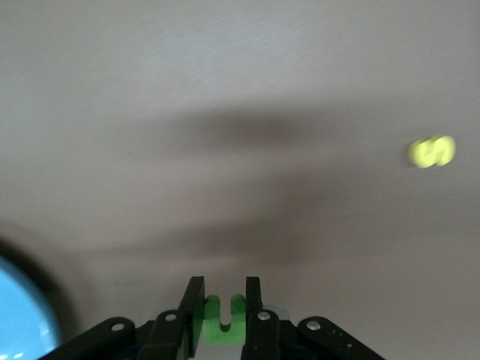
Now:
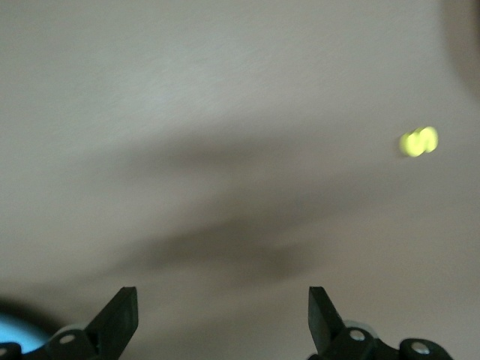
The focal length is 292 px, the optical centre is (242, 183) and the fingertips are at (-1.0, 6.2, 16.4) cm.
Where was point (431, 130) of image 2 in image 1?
[449, 140]
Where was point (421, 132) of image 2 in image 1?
[436, 141]
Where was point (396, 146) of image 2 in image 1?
[404, 152]
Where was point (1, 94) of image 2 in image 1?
out of view
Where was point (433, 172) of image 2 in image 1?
[441, 188]
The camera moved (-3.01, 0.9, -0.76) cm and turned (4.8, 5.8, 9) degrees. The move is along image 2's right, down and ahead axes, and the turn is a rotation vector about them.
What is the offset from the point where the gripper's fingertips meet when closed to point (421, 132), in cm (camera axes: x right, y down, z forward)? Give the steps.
Same point in image 1: (436, 141)
Lens distortion: small
Without the rotation = (436, 141) rotated by (-4.8, -5.8, -9) degrees = (388, 142)
Shift in x = 388 − 421 = -33 px
Pixels from centre = 388 − 242 = 146 px
Depth = (focal length × move right − pixels from centre × move ahead) / shift = (292 × (-3.01) − 146 × (-0.76)) / (-33) = (-878.92 − (-110.96)) / (-33) = -767.96 / (-33) = 23.3 cm
Right of the camera ≈ 14.5 cm
Down from the camera ≈ -4.1 cm
From the fingertips = (right, down, depth) − fingertips = (14.5, -4.1, 23.3) − (-1.0, 6.2, 16.4) = (15.5, -10.3, 6.9) cm
Between the fingers? no
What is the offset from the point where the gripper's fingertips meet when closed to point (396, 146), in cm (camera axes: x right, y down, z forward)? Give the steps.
Same point in image 1: (404, 152)
Lens distortion: small
Without the rotation = (404, 152) rotated by (-4.8, -5.8, -9) degrees = (362, 156)
Shift in x = 362 − 396 = -34 px
Pixels from centre = 362 − 242 = 120 px
Depth = (focal length × move right − pixels from centre × move ahead) / shift = (292 × (-3.01) − 120 × (-0.76)) / (-34) = (-878.92 − (-91.2)) / (-34) = -787.72 / (-34) = 23.2 cm
Right of the camera ≈ 12.4 cm
Down from the camera ≈ -2.9 cm
From the fingertips = (right, down, depth) − fingertips = (12.4, -2.9, 23.2) − (-1.0, 6.2, 16.4) = (13.4, -9.1, 6.8) cm
Between the fingers? no
